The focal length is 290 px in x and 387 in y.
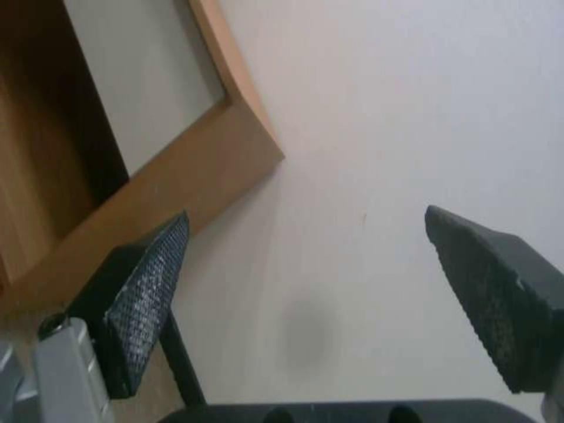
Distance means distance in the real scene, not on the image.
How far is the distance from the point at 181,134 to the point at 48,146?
360 millimetres

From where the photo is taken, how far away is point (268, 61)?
25.84 inches

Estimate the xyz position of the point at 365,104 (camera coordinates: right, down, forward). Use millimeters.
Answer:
(177, -175, 617)

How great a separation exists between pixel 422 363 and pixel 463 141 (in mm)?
351

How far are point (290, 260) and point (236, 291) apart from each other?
0.460 ft

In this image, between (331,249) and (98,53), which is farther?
(331,249)

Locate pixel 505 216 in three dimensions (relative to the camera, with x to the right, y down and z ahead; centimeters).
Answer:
(43.5, 0.7, 55.3)

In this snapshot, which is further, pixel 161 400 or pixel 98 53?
pixel 161 400

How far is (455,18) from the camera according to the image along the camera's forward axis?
576 mm

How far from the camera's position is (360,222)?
24.45 inches

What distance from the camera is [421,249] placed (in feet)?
1.935

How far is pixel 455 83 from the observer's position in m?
0.576

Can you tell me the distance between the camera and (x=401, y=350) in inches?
23.47

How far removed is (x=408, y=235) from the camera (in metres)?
0.599

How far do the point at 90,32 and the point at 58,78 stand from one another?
33.5 cm

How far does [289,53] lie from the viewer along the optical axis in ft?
2.122

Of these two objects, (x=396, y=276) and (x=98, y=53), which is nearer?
(x=98, y=53)

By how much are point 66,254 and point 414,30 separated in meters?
0.700

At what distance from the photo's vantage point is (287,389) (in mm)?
644

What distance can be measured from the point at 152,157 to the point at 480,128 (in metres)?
0.601

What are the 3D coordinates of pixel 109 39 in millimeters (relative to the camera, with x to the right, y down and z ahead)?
(-227, -170, 369)
